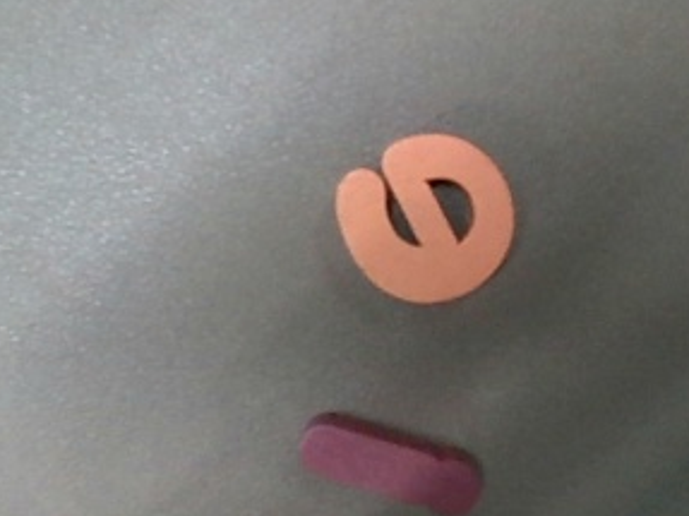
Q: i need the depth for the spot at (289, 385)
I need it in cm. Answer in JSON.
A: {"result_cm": 14.9}
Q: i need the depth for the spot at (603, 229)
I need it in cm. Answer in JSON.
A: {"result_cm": 14.7}
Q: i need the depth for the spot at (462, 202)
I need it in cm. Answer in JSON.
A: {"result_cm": 14.4}
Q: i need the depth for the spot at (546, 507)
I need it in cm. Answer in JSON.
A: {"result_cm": 15.0}
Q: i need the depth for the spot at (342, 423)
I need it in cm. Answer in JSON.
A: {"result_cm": 14.6}
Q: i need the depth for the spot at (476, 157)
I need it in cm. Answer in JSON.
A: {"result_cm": 13.9}
